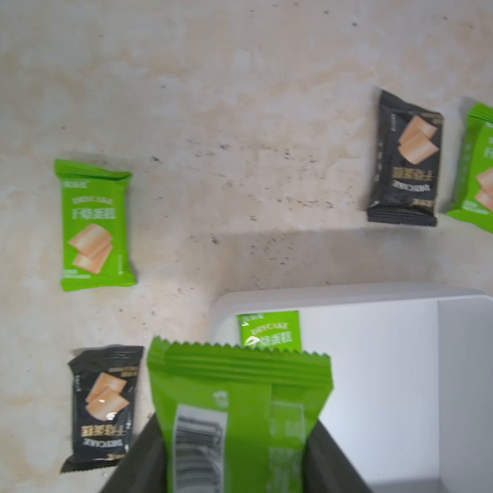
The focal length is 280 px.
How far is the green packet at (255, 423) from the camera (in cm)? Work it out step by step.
Real size ≈ 3.8 cm
Opposite edges: (156, 414), (312, 429)
Apparent size = √((312 - 156)² + (429 - 414)²) = 157 px
Distance from the camera = focal length · real size / apparent size = 280 · 3.8 / 157 = 6.8 cm
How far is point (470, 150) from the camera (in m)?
0.21
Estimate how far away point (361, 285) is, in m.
0.20
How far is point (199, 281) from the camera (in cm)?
19.2
